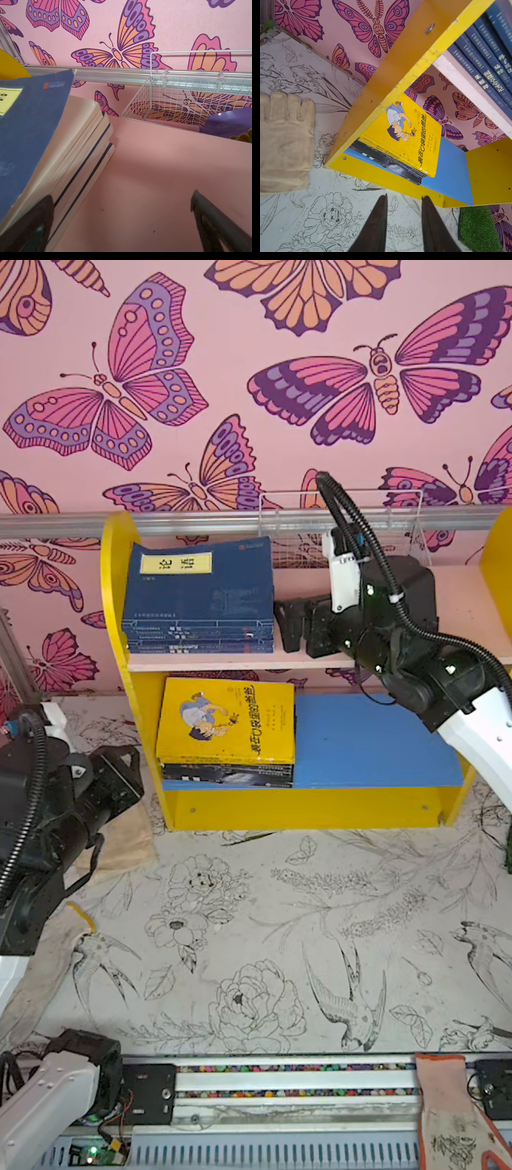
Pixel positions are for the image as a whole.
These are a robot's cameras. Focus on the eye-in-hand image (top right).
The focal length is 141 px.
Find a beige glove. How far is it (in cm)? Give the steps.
Position in the image: (273, 144)
Edge pixels: (267, 194), (285, 93)
Span in the image = sqrt((285 - 267)^2 + (194 - 93)^2) = 103 px
Actual span: about 23.9 cm
Distance from the camera = focal length * actual span / span in the image = 141 * 23.9 / 103 = 32.7 cm
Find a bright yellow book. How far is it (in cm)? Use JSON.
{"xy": [407, 135], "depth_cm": 32.8}
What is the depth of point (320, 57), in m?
0.531
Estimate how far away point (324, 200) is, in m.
0.361
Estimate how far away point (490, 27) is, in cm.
12.6
